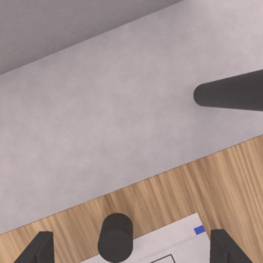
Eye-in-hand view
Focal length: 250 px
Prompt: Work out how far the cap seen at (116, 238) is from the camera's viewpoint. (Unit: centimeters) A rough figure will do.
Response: I'd estimate 13 cm.

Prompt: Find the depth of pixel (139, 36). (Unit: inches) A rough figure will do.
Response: 37 in, roughly.

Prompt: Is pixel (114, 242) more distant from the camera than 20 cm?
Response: nope

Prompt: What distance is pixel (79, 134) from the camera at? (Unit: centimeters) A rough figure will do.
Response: The camera is 99 cm from pixel (79, 134).

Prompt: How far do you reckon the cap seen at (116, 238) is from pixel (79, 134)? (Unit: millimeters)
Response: Around 877 mm.

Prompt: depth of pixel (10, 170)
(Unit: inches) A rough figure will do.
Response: Looks like 40 in.

